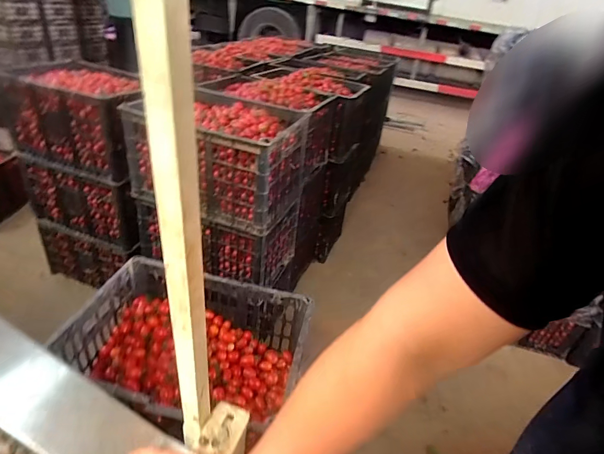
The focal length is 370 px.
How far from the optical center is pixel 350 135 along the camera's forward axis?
1603mm

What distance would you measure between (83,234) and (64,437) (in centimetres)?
111.0

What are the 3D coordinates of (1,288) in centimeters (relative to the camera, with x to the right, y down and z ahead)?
(-114.4, 23.6, 140.4)

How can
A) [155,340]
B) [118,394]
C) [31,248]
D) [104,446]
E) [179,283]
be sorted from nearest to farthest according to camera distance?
[179,283] → [104,446] → [118,394] → [155,340] → [31,248]

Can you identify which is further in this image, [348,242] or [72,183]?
[348,242]

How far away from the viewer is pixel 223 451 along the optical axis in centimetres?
45.4

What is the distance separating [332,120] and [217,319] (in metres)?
0.874

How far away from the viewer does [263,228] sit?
104.6 centimetres

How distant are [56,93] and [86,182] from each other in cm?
27.9

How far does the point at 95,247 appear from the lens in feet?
4.531

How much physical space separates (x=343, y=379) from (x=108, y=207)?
1.215 meters

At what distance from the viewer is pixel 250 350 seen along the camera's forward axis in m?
0.925

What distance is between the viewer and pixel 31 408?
0.432 meters

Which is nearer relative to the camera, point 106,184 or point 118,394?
point 118,394

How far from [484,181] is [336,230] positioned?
27.92 inches

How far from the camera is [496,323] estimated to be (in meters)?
0.237

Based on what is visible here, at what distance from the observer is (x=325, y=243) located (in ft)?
5.876

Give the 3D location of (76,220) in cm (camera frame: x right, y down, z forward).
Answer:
(-82.6, -2.4, 134.9)

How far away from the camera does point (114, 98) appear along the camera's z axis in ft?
3.481

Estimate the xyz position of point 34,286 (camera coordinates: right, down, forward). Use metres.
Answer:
(-1.065, 0.238, 1.465)

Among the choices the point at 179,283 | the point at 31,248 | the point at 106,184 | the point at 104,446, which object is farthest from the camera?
the point at 31,248

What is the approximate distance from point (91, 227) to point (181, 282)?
3.890 ft

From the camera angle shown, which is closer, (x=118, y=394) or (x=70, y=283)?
(x=118, y=394)
